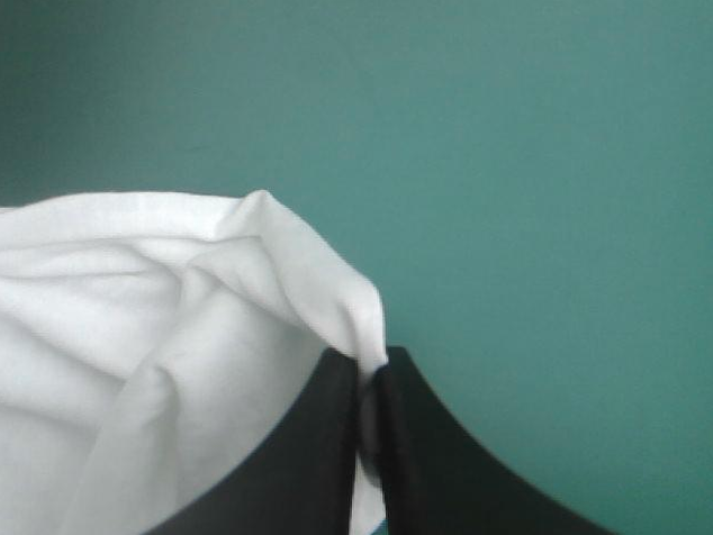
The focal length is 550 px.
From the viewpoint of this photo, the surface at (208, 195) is 0.163 metres away.
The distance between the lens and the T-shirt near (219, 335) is 0.148 metres.
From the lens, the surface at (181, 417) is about 0.145 metres away.
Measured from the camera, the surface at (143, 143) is 0.159 metres away.
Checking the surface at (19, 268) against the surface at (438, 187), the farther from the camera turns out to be the surface at (438, 187).
